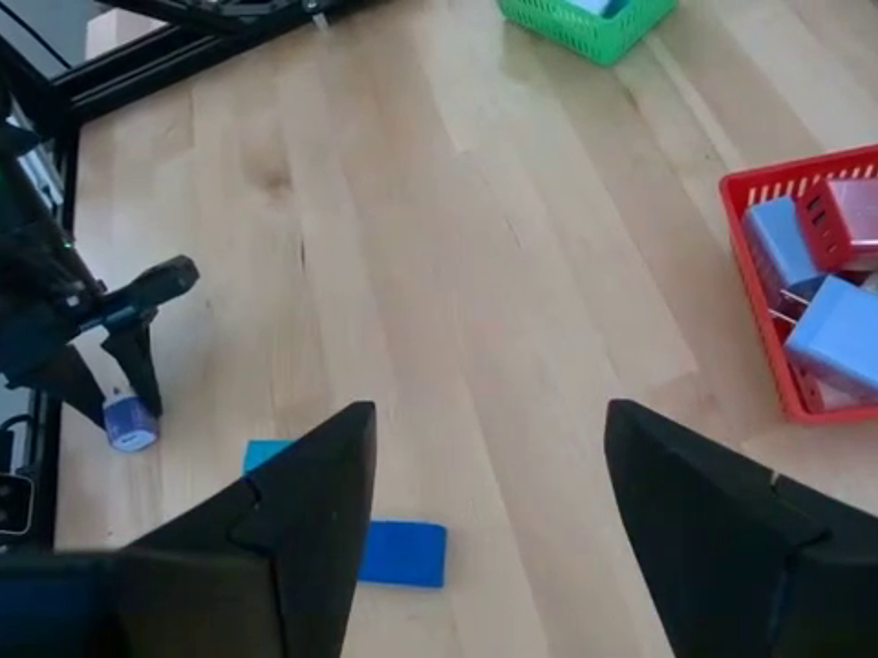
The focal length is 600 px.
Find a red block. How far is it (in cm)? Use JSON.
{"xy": [873, 225], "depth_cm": 30.1}
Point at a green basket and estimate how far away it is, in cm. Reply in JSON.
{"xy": [600, 37], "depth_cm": 45.5}
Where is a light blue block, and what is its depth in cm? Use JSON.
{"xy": [860, 339], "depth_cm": 29.1}
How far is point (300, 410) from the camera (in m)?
0.42
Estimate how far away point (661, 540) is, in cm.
8.6
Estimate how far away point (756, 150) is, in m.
0.42
